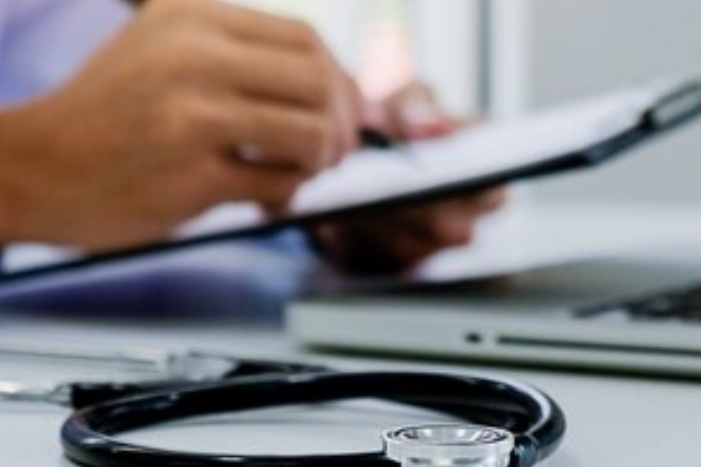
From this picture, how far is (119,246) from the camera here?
0.87 meters

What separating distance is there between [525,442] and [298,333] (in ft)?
1.03

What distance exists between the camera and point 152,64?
0.83 meters

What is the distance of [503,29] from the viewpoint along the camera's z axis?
106 inches

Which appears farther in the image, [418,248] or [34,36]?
[34,36]

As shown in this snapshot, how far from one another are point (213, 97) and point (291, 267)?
0.31 m

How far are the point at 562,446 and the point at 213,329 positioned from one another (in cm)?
33

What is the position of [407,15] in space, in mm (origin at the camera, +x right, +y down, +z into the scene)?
(96, -371, 2763)

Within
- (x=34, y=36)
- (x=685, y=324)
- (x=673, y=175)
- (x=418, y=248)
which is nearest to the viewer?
(x=685, y=324)

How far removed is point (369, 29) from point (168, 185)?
191 cm

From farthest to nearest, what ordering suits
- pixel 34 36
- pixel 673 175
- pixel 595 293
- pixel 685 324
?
pixel 673 175 > pixel 34 36 > pixel 595 293 > pixel 685 324

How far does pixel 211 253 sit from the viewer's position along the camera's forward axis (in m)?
1.20

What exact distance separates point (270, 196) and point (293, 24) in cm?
9

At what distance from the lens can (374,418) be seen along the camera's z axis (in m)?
0.54

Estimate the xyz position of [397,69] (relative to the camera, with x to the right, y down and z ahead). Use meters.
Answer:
(0.08, -0.28, 2.78)

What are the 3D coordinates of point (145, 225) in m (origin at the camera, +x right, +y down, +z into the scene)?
(-0.11, 0.00, 0.85)

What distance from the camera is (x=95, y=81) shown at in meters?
0.86

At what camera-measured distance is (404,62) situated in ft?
9.12

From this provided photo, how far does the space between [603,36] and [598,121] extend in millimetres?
1704

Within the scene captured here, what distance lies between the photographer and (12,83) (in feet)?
4.70

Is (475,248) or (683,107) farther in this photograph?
(475,248)

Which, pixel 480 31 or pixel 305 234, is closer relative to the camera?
pixel 305 234

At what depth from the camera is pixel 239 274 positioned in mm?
1056
